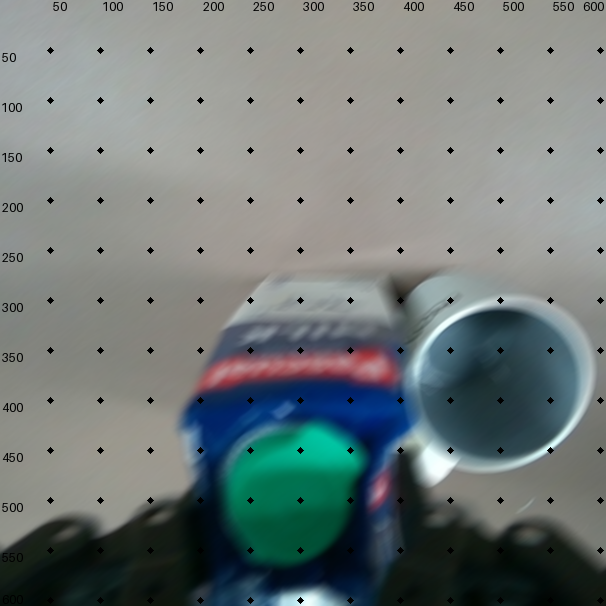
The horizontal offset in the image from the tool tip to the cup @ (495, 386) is 97 mm right.
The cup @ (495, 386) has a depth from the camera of 278 mm.
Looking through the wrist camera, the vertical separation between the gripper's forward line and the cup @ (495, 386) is 7 mm up.
